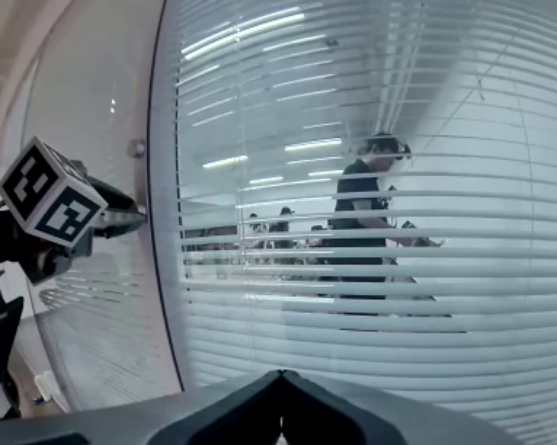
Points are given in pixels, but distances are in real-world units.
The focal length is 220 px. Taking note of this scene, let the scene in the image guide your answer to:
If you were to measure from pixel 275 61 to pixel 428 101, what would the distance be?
200mm

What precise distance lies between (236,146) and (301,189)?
0.111m

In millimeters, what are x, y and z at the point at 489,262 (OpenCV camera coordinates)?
(240, 36, 189)

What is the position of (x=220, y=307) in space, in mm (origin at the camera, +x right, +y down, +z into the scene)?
(-87, 123, 301)

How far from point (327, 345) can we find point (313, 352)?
0.077 ft

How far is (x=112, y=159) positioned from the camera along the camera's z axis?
0.377 metres

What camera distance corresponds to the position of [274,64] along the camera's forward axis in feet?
0.916

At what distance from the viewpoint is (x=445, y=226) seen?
0.210m

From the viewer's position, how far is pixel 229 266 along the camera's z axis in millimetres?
297

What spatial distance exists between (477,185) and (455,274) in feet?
0.342

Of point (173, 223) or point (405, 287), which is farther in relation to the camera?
point (173, 223)

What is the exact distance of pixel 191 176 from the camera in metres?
0.319

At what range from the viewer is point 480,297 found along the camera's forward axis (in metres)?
0.189

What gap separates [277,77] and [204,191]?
0.606 ft

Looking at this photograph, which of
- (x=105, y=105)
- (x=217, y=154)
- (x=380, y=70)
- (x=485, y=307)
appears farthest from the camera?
(x=105, y=105)

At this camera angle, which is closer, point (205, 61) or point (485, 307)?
point (485, 307)

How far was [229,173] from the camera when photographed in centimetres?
30.0

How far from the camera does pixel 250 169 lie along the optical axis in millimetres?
290

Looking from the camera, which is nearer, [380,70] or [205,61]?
[380,70]

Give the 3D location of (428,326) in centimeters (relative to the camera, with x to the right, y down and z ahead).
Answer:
(17.8, 11.7, 20.9)

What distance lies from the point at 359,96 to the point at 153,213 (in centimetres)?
34.1

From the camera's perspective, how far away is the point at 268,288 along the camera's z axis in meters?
0.276

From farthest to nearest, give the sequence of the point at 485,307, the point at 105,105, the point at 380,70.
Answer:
the point at 105,105 > the point at 380,70 > the point at 485,307
